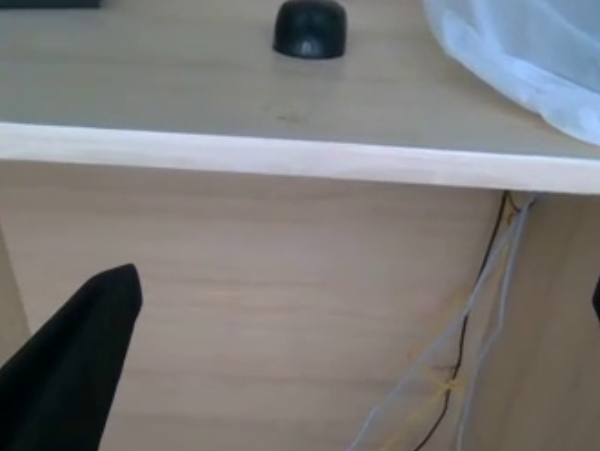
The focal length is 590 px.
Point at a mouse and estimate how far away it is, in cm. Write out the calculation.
Position in the image: (311, 15)
Edges: (275, 28), (346, 28)
Size in the image = 346 − 275 = 71 px
Physical size ≈ 4.9 cm
Depth = focal length × physical size / size in the image = 590 × 4.9 / 71 = 40.7 cm
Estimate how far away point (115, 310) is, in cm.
11.3
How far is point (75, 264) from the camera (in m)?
0.892
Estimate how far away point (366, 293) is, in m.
0.934
